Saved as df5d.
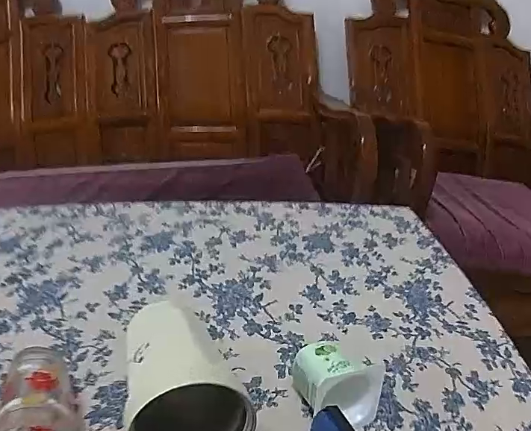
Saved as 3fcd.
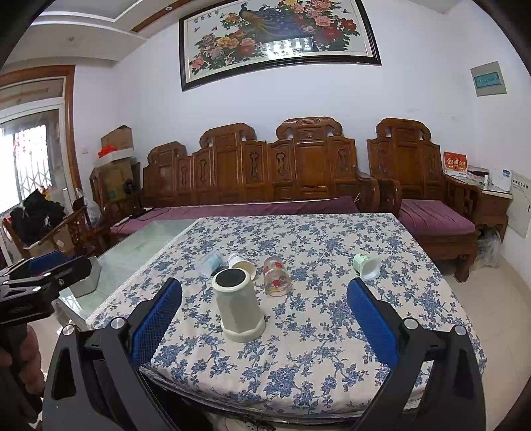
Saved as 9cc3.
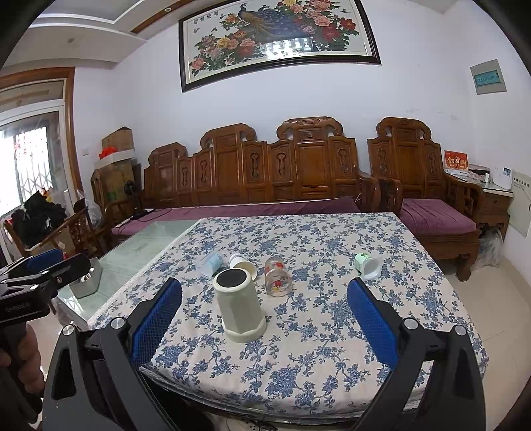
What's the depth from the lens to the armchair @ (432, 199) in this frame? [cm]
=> Approx. 119 cm.
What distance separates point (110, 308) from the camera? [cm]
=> Approx. 44 cm.
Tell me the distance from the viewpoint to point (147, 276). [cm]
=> Approx. 61 cm.
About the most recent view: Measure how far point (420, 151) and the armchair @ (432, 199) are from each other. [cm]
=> Approx. 39 cm.
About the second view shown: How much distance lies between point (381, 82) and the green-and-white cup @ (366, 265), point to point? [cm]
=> Approx. 160 cm.
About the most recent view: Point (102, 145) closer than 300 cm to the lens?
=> Yes.
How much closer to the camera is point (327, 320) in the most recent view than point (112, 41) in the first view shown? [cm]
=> 94 cm.
